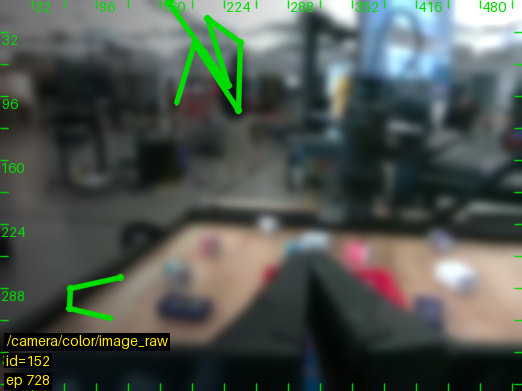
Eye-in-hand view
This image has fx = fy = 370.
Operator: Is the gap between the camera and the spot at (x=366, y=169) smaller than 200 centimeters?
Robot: yes
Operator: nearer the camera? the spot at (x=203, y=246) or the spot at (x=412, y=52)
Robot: the spot at (x=203, y=246)
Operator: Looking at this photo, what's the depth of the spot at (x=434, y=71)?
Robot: 134.4 centimeters
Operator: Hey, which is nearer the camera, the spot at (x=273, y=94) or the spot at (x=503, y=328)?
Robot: the spot at (x=503, y=328)
